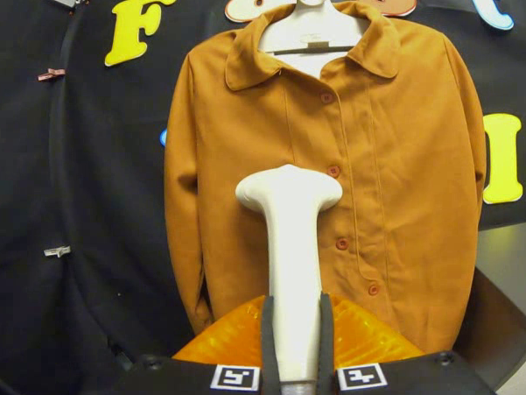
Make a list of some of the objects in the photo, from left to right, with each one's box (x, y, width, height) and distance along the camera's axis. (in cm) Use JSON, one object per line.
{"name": "orange button-up shirt", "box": [165, 1, 322, 352], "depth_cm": 32.4}
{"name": "yellow letter", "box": [483, 113, 40, 91], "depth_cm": 73.5}

